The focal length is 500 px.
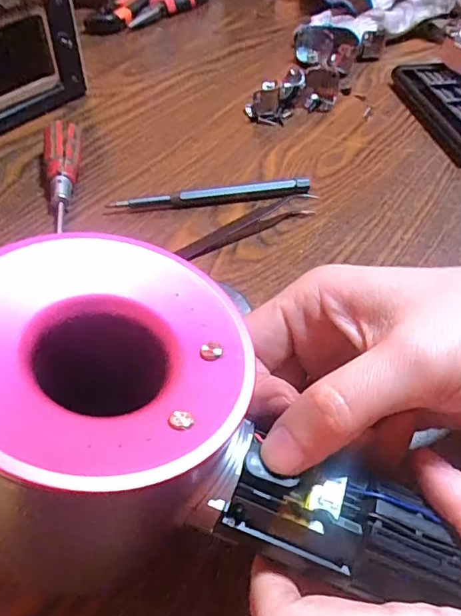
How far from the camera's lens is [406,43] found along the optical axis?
0.553 metres

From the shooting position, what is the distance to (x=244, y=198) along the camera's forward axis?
0.350 m

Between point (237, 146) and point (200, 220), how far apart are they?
103 mm

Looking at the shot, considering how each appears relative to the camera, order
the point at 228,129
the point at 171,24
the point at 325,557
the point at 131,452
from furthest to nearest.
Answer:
the point at 171,24 > the point at 228,129 > the point at 325,557 > the point at 131,452

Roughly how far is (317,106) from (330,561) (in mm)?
407

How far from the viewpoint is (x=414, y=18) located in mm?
563

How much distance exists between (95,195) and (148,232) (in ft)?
0.179

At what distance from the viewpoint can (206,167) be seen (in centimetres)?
38.4

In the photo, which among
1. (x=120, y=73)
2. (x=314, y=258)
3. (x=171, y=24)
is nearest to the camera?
(x=314, y=258)

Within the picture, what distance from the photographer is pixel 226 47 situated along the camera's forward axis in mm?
529

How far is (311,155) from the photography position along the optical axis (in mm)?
400

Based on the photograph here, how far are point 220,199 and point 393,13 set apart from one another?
37.0 centimetres

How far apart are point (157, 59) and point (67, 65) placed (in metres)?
0.118

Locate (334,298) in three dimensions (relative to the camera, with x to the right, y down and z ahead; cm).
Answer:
(3.3, -0.3, 16.0)

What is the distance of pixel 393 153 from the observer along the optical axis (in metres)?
0.400

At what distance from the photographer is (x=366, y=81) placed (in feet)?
1.632

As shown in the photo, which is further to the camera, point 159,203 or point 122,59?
point 122,59

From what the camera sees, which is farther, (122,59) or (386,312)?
(122,59)

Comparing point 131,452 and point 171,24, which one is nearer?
point 131,452

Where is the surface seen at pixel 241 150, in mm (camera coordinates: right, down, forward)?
(9, -124, 400)

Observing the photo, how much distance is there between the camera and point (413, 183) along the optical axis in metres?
0.372

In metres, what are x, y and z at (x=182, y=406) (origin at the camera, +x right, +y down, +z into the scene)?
(-0.012, 0.024, 0.125)

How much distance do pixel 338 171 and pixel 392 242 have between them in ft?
0.286
